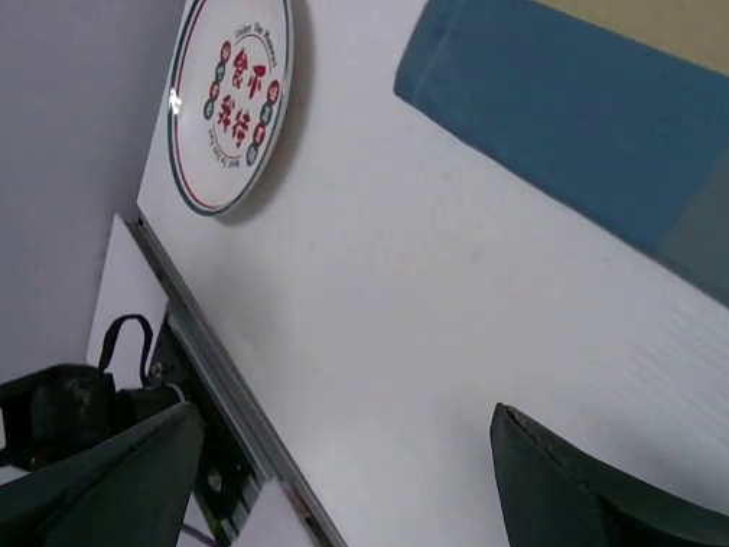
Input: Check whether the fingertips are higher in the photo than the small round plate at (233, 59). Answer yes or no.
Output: No
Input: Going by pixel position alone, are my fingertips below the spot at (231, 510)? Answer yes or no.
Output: No
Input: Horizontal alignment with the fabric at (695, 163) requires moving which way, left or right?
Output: Right
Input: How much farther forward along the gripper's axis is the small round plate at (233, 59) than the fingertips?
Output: 407 mm
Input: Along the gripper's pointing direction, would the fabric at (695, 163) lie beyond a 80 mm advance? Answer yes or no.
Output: Yes
